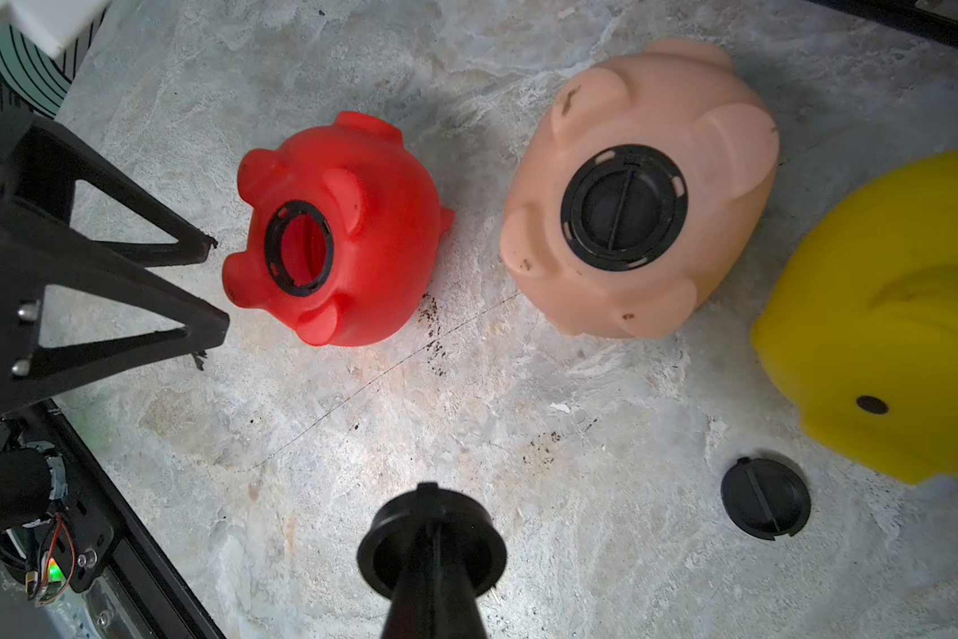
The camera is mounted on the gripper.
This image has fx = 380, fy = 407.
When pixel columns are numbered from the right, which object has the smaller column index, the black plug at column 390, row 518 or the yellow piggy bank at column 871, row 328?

The yellow piggy bank.

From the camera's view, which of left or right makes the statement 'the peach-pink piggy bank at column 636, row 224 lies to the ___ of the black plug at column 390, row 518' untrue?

Left.

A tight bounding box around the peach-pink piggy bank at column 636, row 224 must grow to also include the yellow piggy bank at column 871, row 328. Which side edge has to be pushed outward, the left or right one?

Right.

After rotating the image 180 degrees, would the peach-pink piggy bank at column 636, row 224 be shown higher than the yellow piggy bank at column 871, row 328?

No.

